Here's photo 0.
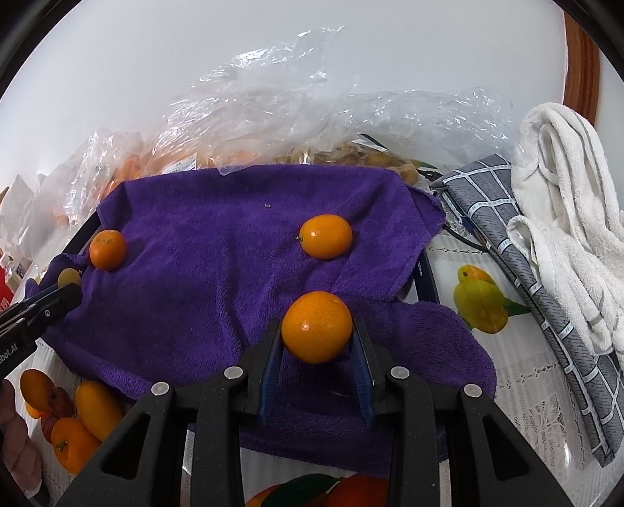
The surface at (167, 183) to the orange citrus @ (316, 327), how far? Approx. 23.7 cm.
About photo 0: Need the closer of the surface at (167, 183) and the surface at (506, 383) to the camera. The surface at (506, 383).
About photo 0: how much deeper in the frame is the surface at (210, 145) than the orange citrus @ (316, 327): Approx. 15.0 cm.
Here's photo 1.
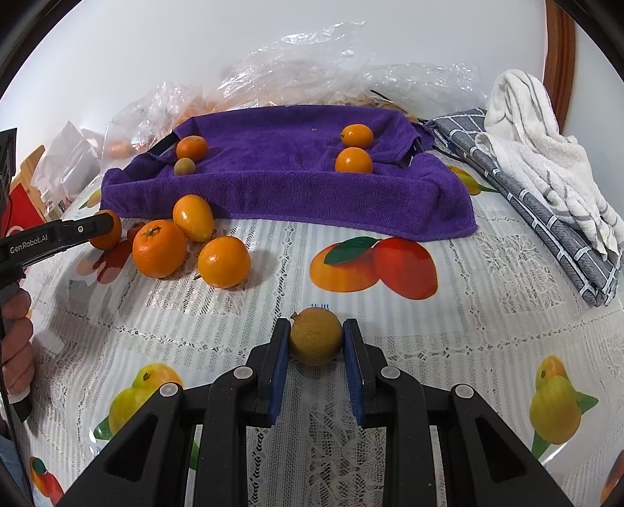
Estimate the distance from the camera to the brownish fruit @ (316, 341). Approx. 10.0 cm.
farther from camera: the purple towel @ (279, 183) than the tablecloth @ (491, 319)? Yes.
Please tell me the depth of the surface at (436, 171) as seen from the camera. Approx. 16.3 cm.
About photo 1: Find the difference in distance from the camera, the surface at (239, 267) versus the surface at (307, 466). Approx. 5.9 cm.
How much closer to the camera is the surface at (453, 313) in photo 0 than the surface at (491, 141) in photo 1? 9.9 cm.
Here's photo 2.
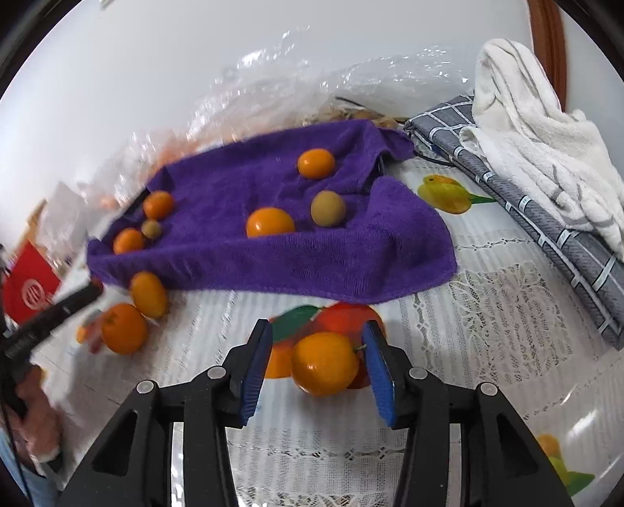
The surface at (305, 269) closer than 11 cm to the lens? No.
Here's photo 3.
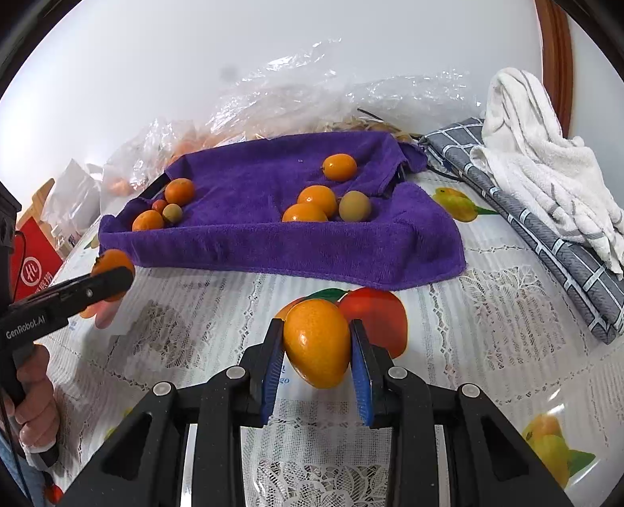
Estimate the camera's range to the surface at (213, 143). Approx. 35.2 cm.
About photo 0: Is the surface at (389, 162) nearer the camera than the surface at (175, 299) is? No.
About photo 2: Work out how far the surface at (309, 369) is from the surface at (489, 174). Approx. 20.4 cm.
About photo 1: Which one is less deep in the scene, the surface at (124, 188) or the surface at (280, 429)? The surface at (280, 429).
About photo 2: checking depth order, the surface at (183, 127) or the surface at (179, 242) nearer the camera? The surface at (179, 242).
